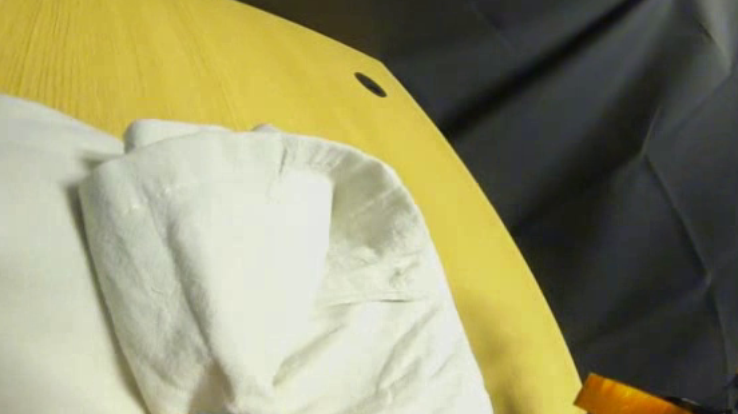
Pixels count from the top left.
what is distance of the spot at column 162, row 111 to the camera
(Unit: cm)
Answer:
~24.5 cm
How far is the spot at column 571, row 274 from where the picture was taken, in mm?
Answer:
~833 mm
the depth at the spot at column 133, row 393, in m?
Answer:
~0.102 m
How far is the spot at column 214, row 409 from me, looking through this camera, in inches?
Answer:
~4.3 in
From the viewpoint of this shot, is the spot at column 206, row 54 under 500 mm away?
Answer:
yep
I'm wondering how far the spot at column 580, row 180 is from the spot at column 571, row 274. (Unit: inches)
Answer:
~8.4 in
